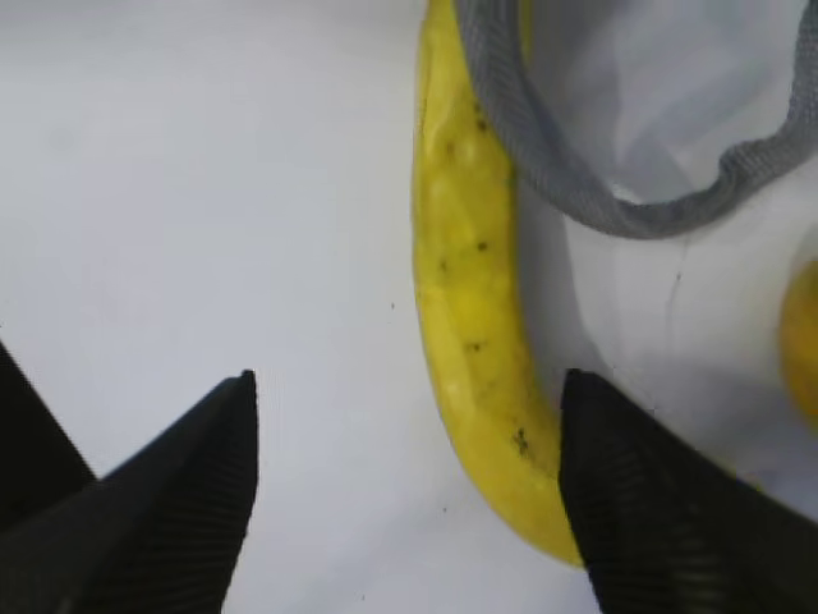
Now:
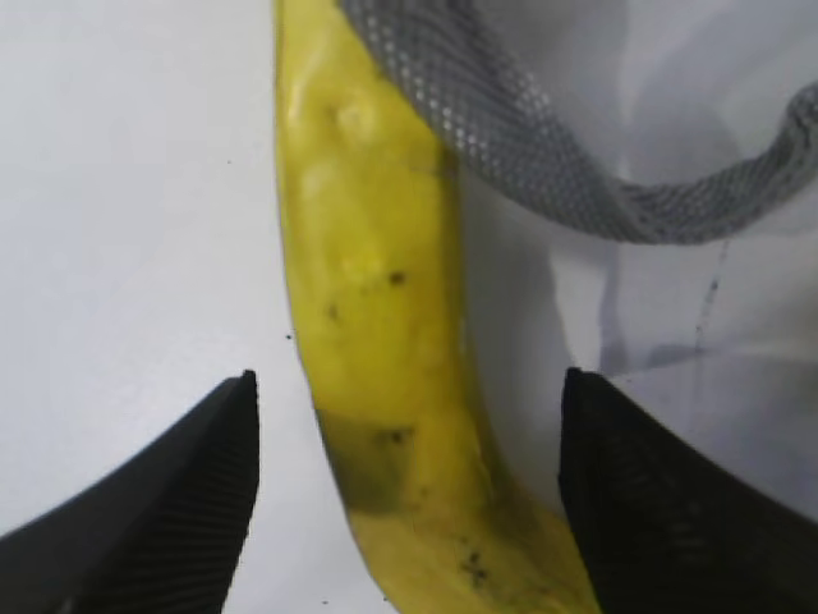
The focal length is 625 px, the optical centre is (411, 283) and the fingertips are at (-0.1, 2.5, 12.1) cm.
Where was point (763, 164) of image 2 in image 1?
[705, 193]
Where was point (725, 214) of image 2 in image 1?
[679, 219]
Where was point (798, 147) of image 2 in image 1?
[725, 183]
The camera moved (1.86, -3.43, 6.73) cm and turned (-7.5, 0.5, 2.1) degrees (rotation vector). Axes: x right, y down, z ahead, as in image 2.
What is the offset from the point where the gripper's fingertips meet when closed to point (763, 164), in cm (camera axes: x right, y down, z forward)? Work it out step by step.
In image 1: (705, 193)
Lens distortion: small
With the camera's turn undone = (705, 193) rotated by (7.5, -0.5, -2.1) degrees = (702, 97)
Parallax in y = 97 − 164 = -67 px
Pixels from centre = 97 − 283 = -186 px
Depth = (focal length × move down − pixels from centre × move ahead) ÷ parallax = (625 × (-3.43) − (-186) × 6.73) ÷ (-67) = (-2143.75 − (-1251.78)) ÷ (-67) = -891.97 ÷ (-67) = 13.3 cm
Right of the camera = (x − centre x) × depth ÷ focal length = (763 − 411) × 13.3 ÷ 625 = 7.5 cm
Down from the camera = (y − centre y) × depth ÷ focal length = (164 − 283) × 13.3 ÷ 625 = -2.5 cm
Offset = (right, down, depth) − fingertips = (7.5, -2.5, 13.3) − (-0.1, 2.5, 12.1) = (7.6, -5.0, 1.2) cm
If I closed now, would that point be between the fingertips? no
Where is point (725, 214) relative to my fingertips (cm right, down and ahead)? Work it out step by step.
In image 1: (679, 219)
Lens distortion: small
With the camera's turn undone = (679, 219) rotated by (7.5, -0.5, -2.1) degrees = (675, 125)
Parallax in y = 125 − 214 = -89 px
Pixels from centre = 125 − 283 = -158 px
Depth = (focal length × move down − pixels from centre × move ahead) ÷ parallax = (625 × (-3.43) − (-158) × 6.73) ÷ (-89) = (-2143.75 − (-1063.34)) ÷ (-89) = -1080.41 ÷ (-89) = 12.1 cm
Right of the camera = (x − centre x) × depth ÷ focal length = (725 − 411) × 12.1 ÷ 625 = 6.1 cm
Down from the camera = (y − centre y) × depth ÷ focal length = (214 − 283) × 12.1 ÷ 625 = -1.3 cm
Offset = (right, down, depth) − fingertips = (6.1, -1.3, 12.1) − (-0.1, 2.5, 12.1) = (6.2, -3.8, 0.0) cm
If I closed now, would that point be between the fingertips? no
